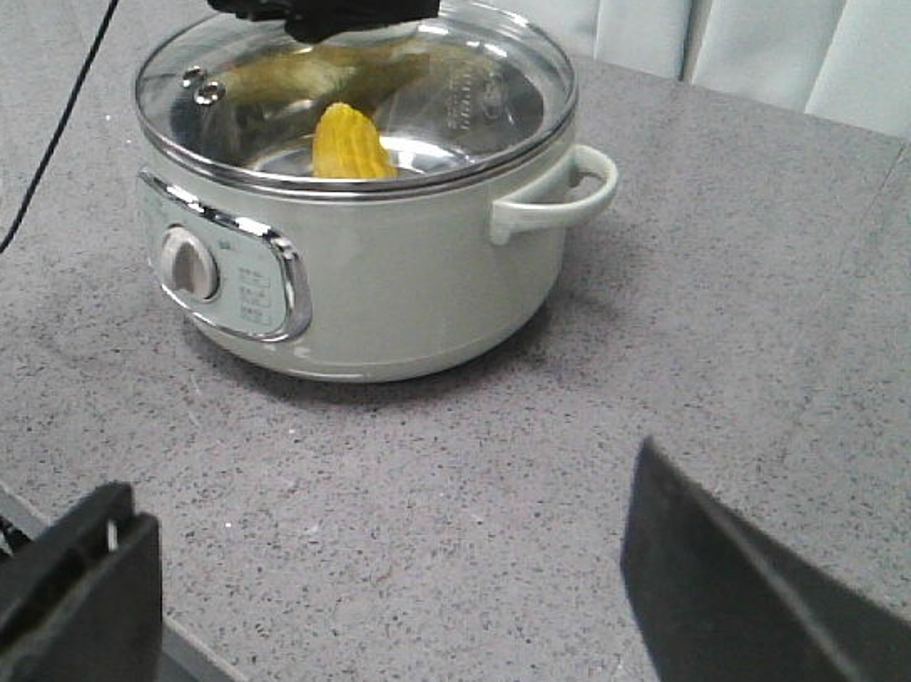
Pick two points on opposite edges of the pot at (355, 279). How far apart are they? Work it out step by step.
Physical size ~ 24.1 cm
Opposite edges: (140, 210), (615, 175)
Size in pixels = sqrt((615 - 140)**2 + (210 - 175)**2) = 476 px
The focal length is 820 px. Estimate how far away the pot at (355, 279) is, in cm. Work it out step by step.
Distance from the camera = focal length * physical size / size in pixels = 820 * 24.1 / 476 = 41.5 cm
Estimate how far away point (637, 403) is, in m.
0.450
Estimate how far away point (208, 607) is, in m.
0.361
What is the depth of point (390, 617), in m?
0.356
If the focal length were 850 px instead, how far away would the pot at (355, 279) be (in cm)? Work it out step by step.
Distance from the camera = focal length * physical size / size in pixels = 850 * 24.1 / 476 = 43.0 cm
